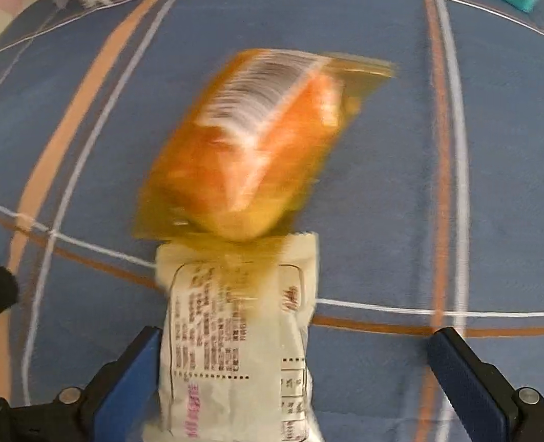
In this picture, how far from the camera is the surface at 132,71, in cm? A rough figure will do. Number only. 17
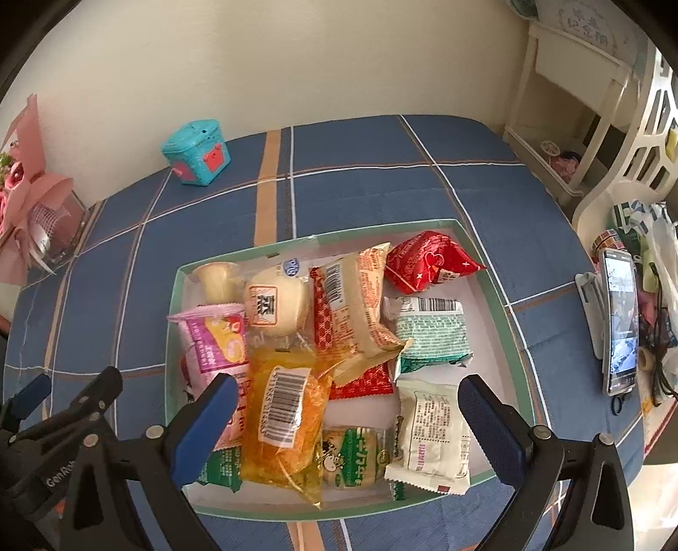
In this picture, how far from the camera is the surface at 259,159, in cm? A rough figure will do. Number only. 37
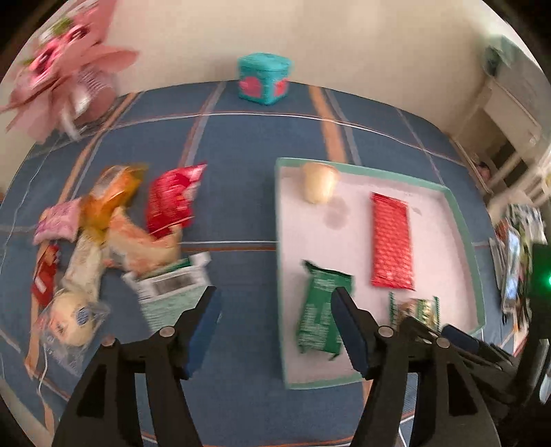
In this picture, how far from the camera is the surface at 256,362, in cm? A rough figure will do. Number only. 17
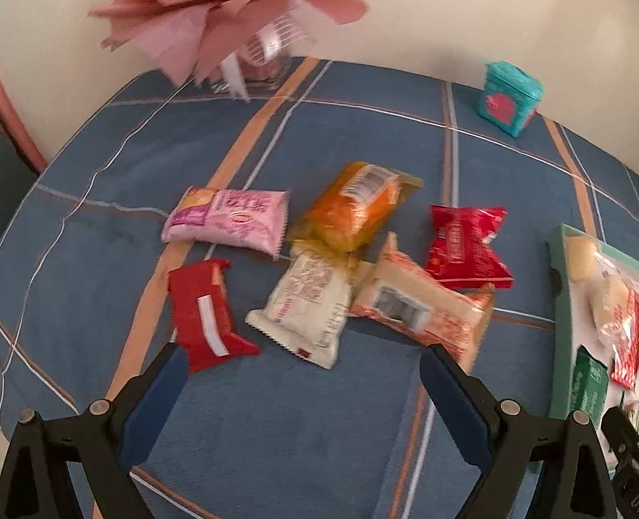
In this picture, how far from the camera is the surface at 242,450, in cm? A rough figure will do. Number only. 16
